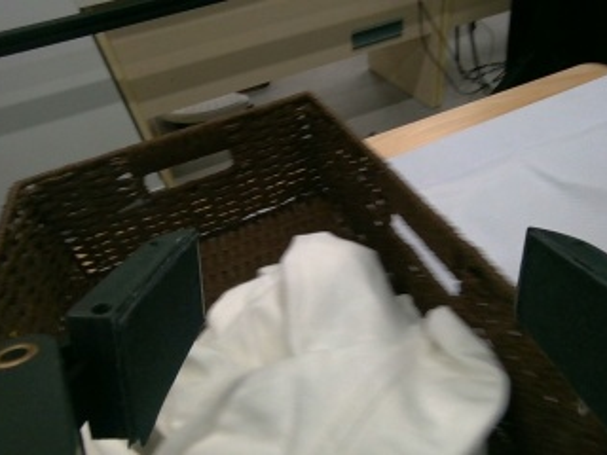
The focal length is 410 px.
farther from lens, pixel (107, 80) or pixel (552, 201): pixel (107, 80)
measured depth of pixel (312, 404): 19.5 centimeters
the crumpled white cloths at (329, 361)–pixel (61, 173) distance: 27.2 centimeters
nearest pick (the crumpled white cloths at (329, 361), pixel (530, 281)): pixel (530, 281)
lens-to-pixel (171, 42) distance: 123.2 centimeters
